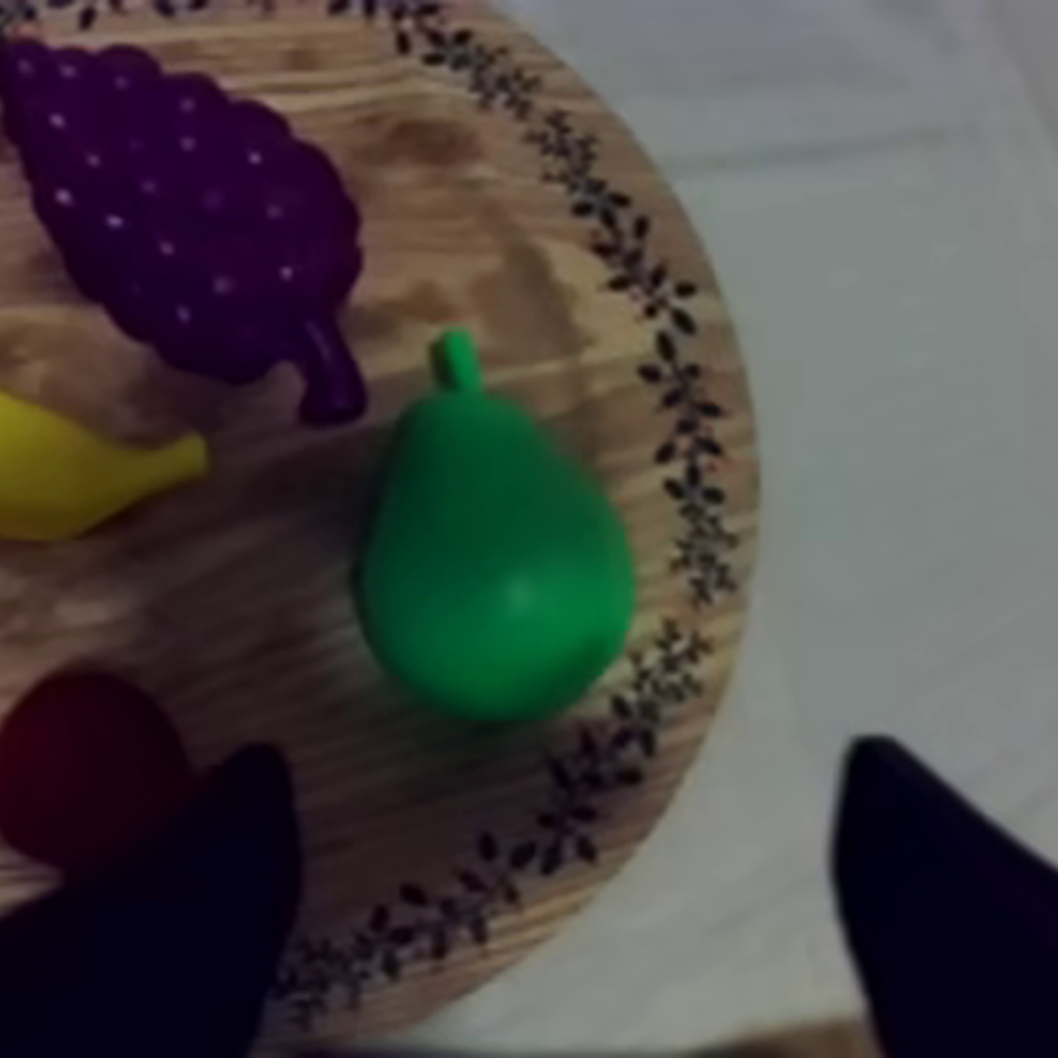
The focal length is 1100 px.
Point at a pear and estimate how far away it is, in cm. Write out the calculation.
Pixel: (496, 581)
Edges: (390, 460), (589, 686)
Apparent size = √((589 - 390)² + (686 - 460)²) = 301 px
Real size ≈ 6.8 cm
Distance from the camera = focal length × real size / apparent size = 1100 × 6.8 / 301 = 24.9 cm
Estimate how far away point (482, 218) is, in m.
0.291
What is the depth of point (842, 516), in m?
0.334
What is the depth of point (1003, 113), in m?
0.390
